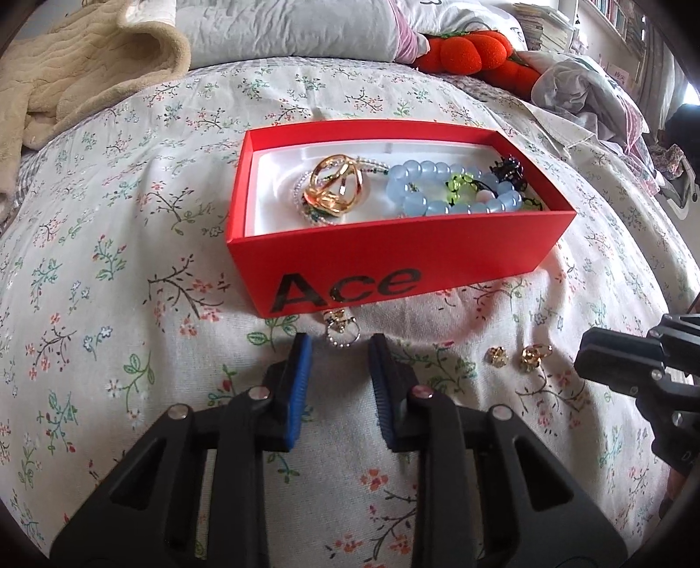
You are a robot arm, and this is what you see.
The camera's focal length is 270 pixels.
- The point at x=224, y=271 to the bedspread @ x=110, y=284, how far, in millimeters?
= 84
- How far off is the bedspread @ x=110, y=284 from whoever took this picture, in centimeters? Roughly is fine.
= 13
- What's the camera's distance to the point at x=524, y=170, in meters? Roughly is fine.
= 0.14
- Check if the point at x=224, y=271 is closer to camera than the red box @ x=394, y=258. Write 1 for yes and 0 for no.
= 0
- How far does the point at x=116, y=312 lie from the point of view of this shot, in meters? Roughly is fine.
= 0.12
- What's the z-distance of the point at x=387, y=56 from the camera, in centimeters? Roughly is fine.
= 52
